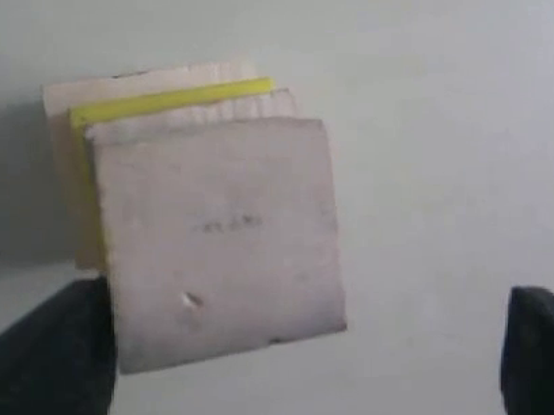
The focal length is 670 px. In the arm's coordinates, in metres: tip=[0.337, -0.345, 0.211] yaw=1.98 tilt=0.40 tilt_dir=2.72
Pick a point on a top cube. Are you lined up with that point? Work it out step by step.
Top cube: pixel (222, 240)
Going straight down, the gripper lands at: (320, 332)
Gap right in the picture ≈ -0.018 m
Gap up in the picture ≈ 0.017 m
Picture right, in the arm's axes = (cos(yaw), sin(yaw)) = (cos(1.98), sin(1.98)) = (-0.398, 0.917)
Picture up, in the arm's axes = (-sin(yaw), cos(yaw)) = (-0.917, -0.398)
Move = gap right × picture right + gap up × picture up = -0.018 × (-0.398, 0.917) + 0.017 × (-0.917, -0.398) = (-0.008, -0.023) m
Goal = tip + move = (0.337, -0.345) + (-0.008, -0.023) = (0.329, -0.368) m
Length of the move = √((-0.008)² + (-0.023)²) = 0.024 m
Lined up (within 0.02 m)? 0.024 ≥ 0.02, so no
